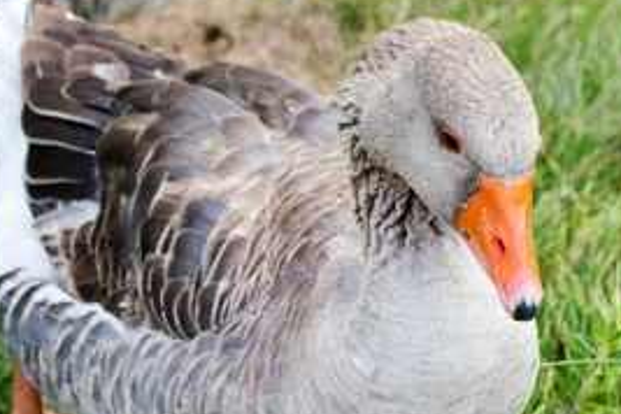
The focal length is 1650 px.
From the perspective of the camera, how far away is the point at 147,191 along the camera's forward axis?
3129 millimetres

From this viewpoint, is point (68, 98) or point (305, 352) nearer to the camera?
point (305, 352)

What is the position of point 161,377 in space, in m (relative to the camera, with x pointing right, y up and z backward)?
(-0.27, -0.31, -2.96)

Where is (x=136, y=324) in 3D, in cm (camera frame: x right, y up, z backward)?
(-33, -22, -311)

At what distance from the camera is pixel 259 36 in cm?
486

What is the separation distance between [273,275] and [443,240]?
1.36 feet

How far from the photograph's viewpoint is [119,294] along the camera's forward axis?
317 cm

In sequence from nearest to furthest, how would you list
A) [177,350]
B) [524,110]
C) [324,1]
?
[524,110] < [177,350] < [324,1]

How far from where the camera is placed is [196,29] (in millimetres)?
4950

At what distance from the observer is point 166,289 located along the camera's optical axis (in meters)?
3.00

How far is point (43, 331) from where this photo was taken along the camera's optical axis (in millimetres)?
3254

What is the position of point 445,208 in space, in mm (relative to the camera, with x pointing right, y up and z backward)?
(199, -2, -2455)

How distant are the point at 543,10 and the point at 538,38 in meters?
0.15

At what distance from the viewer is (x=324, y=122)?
10.9ft

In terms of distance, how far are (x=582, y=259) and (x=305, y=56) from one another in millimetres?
1268

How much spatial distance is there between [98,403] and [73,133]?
1.89ft

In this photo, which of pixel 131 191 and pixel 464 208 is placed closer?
pixel 464 208

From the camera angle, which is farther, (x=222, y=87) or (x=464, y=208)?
(x=222, y=87)

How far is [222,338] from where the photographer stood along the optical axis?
2894 millimetres

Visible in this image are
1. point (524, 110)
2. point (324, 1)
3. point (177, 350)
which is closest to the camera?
point (524, 110)

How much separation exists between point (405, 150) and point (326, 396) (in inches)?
16.8

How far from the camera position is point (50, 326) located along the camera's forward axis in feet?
10.6

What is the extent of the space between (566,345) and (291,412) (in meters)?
1.02
